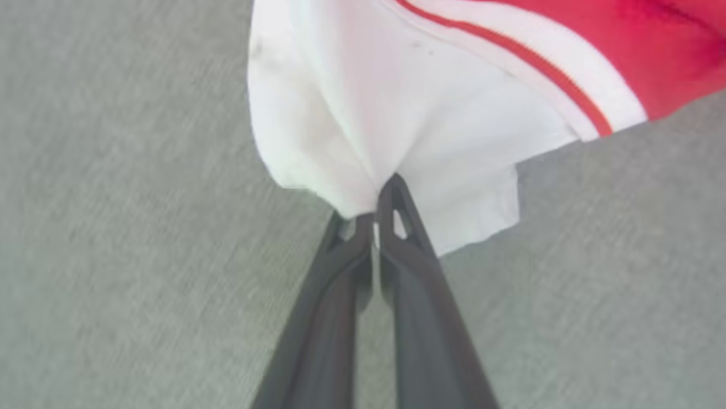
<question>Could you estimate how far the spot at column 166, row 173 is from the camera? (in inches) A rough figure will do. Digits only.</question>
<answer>7</answer>
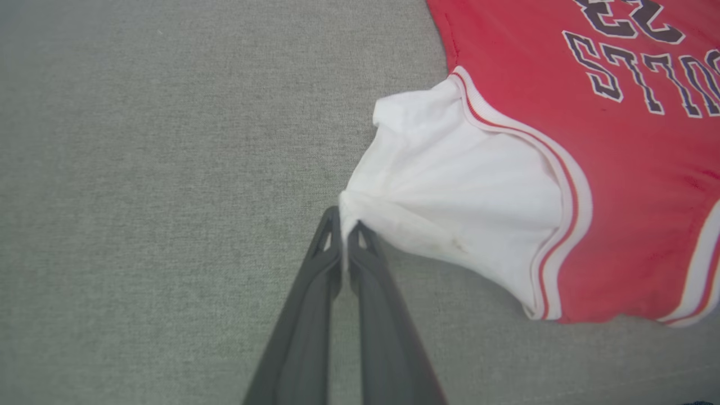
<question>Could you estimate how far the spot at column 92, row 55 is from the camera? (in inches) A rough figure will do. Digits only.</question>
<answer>8</answer>
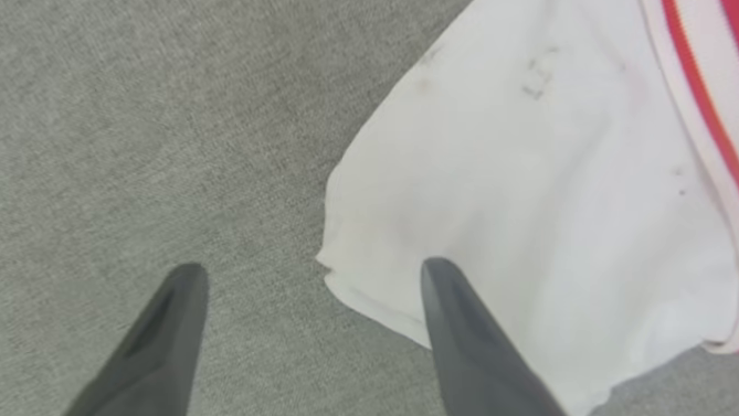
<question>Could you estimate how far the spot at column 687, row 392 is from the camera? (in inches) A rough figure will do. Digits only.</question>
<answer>7</answer>
